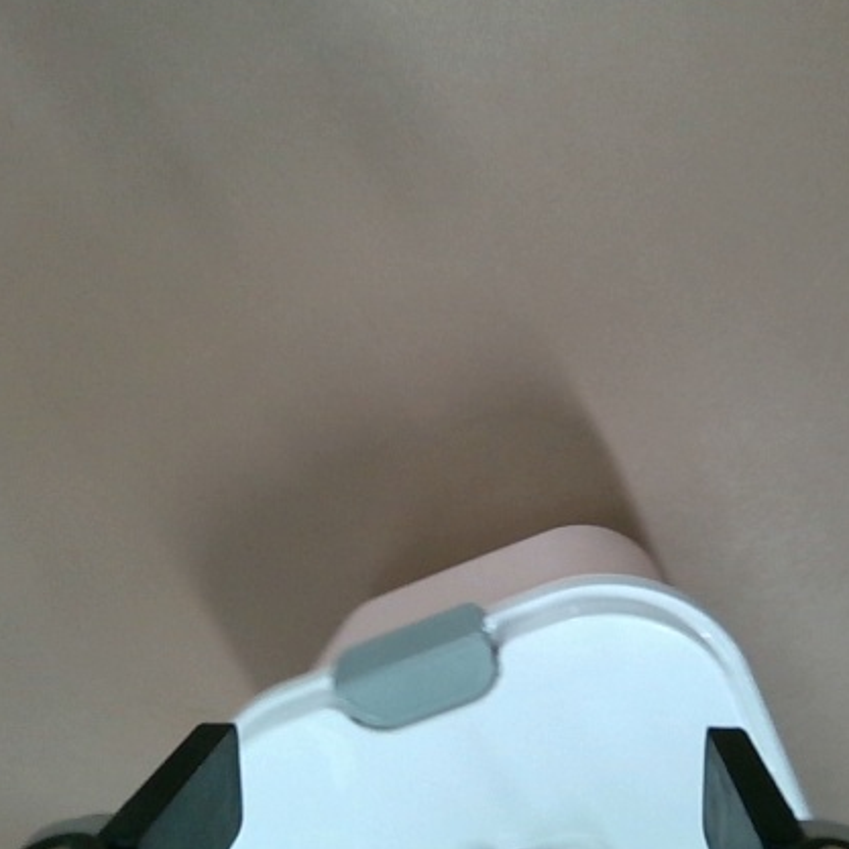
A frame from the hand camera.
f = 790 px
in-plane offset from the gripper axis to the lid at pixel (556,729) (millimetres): right: 24, down: 53
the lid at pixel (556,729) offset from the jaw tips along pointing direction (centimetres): 14.4
